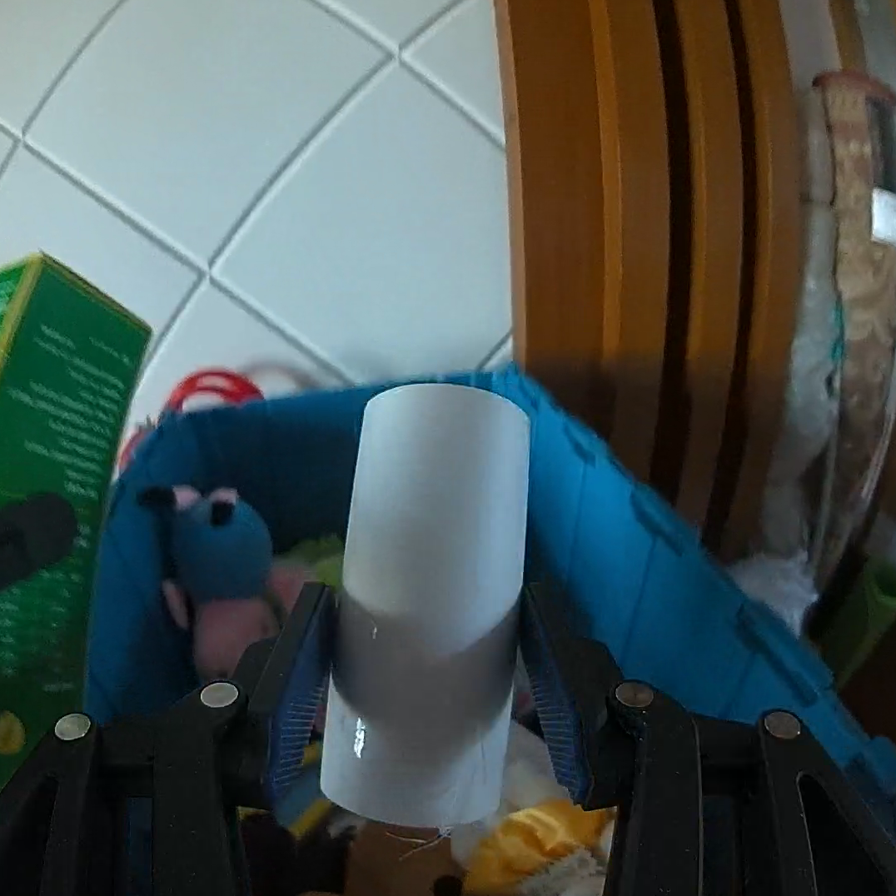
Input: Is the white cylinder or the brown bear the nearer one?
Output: the white cylinder
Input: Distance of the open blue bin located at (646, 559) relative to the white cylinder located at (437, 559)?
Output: 0.250 m
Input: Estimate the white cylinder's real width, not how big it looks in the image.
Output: 0.039 m
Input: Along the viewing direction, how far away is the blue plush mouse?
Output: 0.418 m
